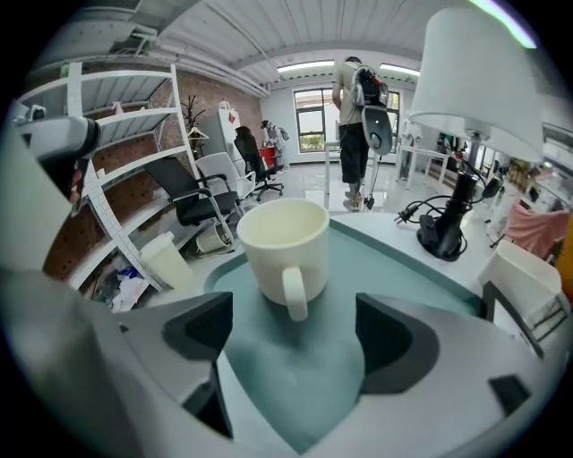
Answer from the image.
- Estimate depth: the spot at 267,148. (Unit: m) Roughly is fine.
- 3.18 m
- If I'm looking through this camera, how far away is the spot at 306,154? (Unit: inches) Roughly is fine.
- 170 in
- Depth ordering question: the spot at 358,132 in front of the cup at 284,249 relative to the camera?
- no
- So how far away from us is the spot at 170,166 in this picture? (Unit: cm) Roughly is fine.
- 92 cm
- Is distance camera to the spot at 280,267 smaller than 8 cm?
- no
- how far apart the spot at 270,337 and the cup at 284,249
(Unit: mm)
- 99 mm
